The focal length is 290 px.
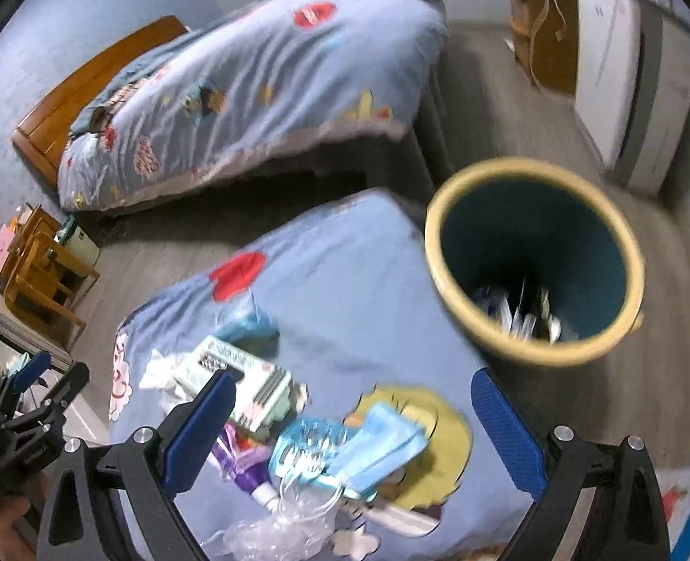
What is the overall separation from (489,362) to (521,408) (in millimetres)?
190

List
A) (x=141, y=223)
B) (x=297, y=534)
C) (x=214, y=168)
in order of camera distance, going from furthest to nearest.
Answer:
(x=141, y=223) → (x=214, y=168) → (x=297, y=534)

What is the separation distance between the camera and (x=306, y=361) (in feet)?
0.966

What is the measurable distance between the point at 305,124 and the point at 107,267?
4.236 feet

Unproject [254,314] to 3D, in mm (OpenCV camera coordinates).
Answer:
(-95, 35, 296)

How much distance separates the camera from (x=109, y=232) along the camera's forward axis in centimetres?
127.7

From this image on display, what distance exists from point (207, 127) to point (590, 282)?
775mm

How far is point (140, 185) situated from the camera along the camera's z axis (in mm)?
777

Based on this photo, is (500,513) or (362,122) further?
(362,122)

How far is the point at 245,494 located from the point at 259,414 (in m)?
0.098

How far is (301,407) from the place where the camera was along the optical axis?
0.269 metres

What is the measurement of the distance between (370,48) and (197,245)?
0.786 metres

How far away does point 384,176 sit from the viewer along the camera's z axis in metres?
0.531

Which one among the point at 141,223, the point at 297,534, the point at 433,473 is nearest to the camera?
the point at 297,534

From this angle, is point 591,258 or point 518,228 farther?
point 518,228

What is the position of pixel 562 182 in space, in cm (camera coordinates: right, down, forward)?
(27.7, -13.0, 28.5)

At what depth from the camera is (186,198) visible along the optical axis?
106.0cm

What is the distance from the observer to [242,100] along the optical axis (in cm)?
47.4

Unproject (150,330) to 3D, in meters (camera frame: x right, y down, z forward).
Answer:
(-0.305, 0.073, 0.380)

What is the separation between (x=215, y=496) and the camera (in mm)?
233

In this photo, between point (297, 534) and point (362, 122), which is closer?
point (297, 534)

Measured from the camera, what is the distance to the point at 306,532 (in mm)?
160

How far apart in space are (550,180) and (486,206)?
10.0 cm
